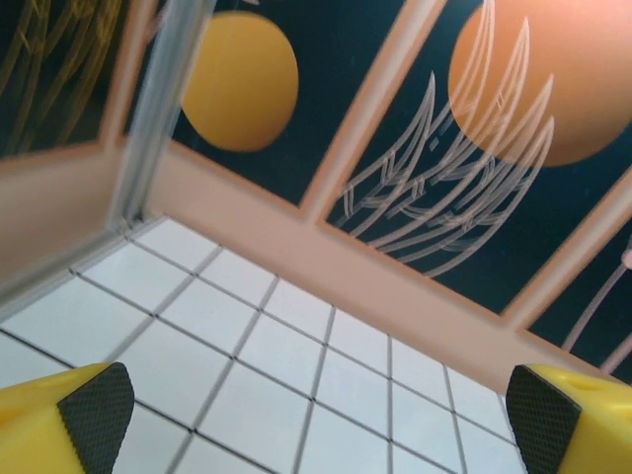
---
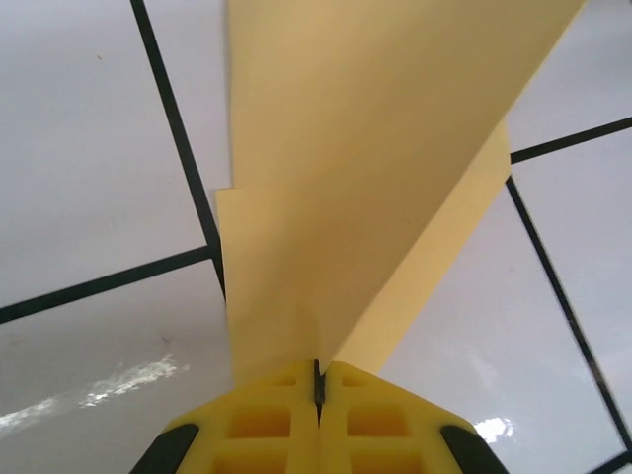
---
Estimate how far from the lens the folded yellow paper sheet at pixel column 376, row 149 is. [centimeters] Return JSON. {"value_cm": 12.6}
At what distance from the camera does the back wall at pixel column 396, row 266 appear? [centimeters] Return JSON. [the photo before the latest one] {"value_cm": 58.9}
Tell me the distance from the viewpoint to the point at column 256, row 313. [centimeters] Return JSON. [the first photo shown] {"value_cm": 51.6}
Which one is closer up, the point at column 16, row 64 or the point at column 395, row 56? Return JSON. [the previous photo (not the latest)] {"value": "point at column 16, row 64"}
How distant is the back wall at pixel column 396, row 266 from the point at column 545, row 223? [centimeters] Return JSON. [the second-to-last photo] {"value_cm": 21.0}
